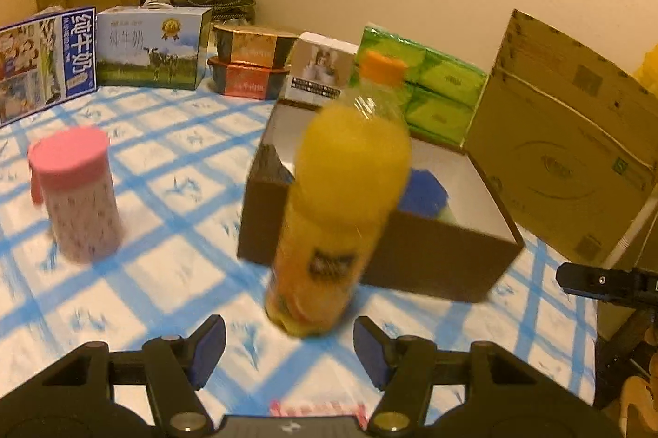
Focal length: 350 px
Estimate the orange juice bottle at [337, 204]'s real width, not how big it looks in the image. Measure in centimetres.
8
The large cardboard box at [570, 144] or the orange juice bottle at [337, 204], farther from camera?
large cardboard box
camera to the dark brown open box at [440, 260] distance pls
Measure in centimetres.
38
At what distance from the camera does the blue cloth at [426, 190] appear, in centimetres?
44
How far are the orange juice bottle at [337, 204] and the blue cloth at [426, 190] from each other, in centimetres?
25
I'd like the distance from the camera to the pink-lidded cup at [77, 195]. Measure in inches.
12
